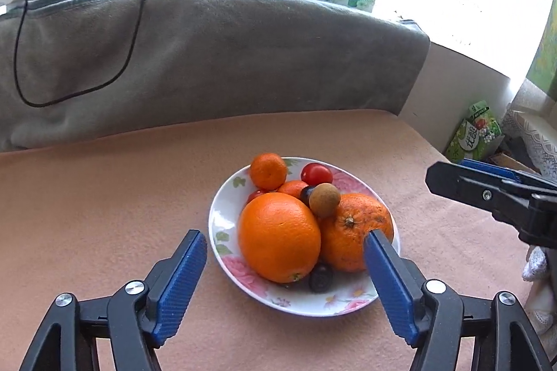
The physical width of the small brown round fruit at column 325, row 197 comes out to 2.5cm.
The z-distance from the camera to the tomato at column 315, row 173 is 27.4cm.
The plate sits 19.8cm from the camera.
